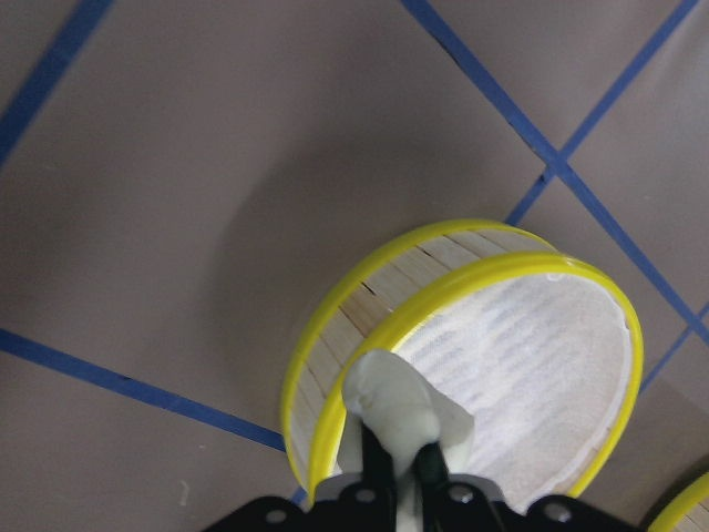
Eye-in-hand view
Work out how far the point at column 201, row 389 is from the camera's viewpoint. [cm] Answer in a sentence.

Looking through the camera, the point at column 201, row 389 is about 28 cm away.

Checking: how far is the point at column 285, row 252 from my camera right now? [cm] Answer in a sentence.

The depth at the point at column 285, row 252 is 27 cm.

For my depth test, please say which of the point at column 542, row 150 and the point at column 633, row 468 is the farther object. Answer in a sentence.

Between the point at column 542, row 150 and the point at column 633, row 468, the one lying at greater depth is the point at column 633, row 468.

What's the camera's distance to the point at column 229, row 386? [cm] Answer in a sentence.

The point at column 229, row 386 is at a depth of 28 cm.

